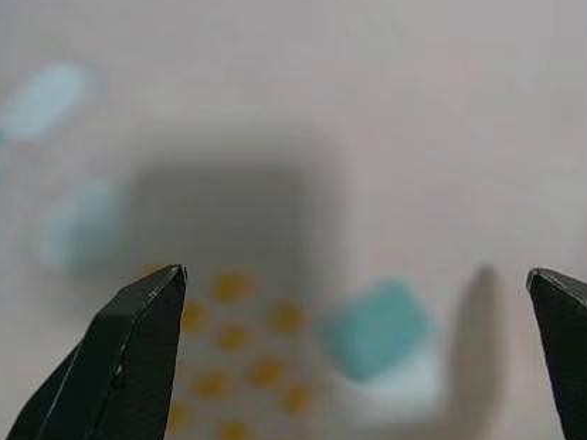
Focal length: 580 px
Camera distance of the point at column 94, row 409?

approximately 2.8 inches

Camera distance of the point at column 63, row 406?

approximately 2.8 inches

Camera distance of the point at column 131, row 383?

approximately 3.2 inches

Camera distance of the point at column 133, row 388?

approximately 3.2 inches

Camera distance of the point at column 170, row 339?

approximately 3.9 inches

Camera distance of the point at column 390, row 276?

approximately 7.2 inches

